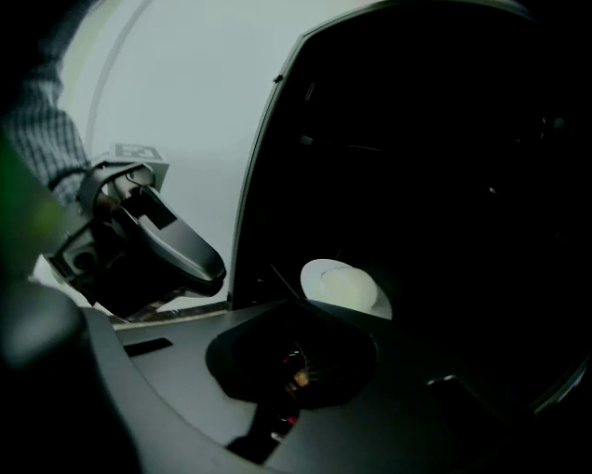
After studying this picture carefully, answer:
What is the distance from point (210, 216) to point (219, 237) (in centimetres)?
9.0

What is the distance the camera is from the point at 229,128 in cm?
34.4

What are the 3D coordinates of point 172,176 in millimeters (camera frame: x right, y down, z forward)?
(-368, -178, 319)

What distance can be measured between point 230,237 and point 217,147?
32.8 centimetres

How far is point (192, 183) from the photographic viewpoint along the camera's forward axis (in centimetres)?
36.5

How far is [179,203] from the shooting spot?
36.6 centimetres

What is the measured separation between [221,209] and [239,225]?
32.9cm

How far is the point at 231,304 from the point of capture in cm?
27.1

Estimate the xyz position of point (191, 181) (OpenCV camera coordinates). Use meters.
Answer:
(-0.326, -0.172, 0.360)

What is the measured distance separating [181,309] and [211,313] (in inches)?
6.51

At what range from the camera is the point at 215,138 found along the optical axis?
33.8 cm

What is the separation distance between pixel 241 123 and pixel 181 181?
260 mm

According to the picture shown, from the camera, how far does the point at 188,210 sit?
0.395m

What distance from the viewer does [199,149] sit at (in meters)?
0.329

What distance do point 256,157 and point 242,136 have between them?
34.1 cm

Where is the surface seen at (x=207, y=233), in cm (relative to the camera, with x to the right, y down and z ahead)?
(-32.8, -1.2, 46.9)

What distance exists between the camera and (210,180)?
39.4cm

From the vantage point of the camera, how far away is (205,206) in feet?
1.386
